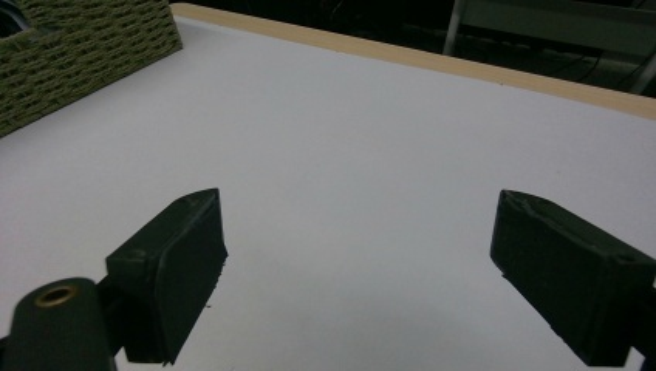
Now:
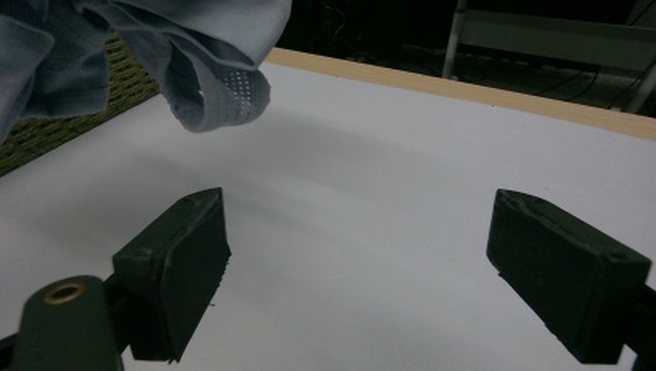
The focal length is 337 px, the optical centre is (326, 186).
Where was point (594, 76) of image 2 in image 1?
[596, 61]
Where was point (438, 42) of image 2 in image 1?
[439, 23]
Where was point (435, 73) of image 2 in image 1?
[437, 52]
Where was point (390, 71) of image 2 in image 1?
[393, 47]
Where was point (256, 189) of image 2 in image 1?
[252, 167]
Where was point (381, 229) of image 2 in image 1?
[384, 211]
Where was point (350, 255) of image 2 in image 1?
[352, 238]
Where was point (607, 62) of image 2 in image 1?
[610, 46]
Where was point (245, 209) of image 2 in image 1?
[240, 188]
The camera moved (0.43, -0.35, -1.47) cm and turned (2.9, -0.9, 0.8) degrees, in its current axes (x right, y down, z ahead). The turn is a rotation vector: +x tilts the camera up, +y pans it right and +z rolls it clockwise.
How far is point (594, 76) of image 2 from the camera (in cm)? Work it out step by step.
Match in image 1: (596, 61)
Lens distortion: small
Without the rotation = (596, 61) rotated by (-2.9, 0.9, -0.8) degrees = (598, 75)
Parallax in x = 598 - 594 = 4 px, too small to triangulate
Estimated depth: about 159.1 cm
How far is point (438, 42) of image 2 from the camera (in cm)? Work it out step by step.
Match in image 1: (439, 23)
Lens distortion: small
Without the rotation = (439, 23) rotated by (-2.9, 0.9, -0.8) degrees = (440, 41)
Parallax in x = 440 - 438 = 2 px, too small to triangulate
Estimated depth: about 178.4 cm
